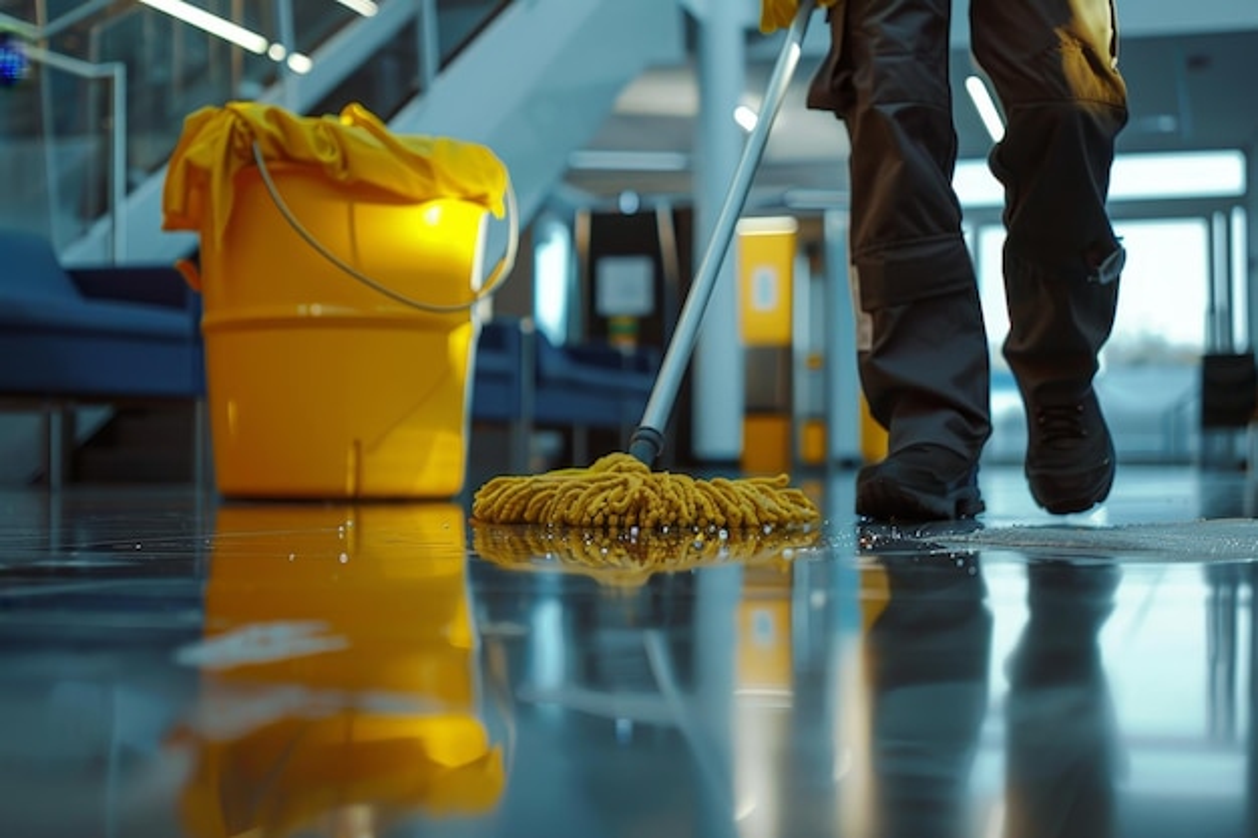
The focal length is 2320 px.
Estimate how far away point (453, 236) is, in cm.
265.4
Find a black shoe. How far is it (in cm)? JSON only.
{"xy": [919, 487], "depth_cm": 196.3}
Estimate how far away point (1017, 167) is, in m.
2.03
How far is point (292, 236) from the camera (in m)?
2.60
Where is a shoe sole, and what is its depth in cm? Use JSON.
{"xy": [915, 503], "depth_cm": 194.3}
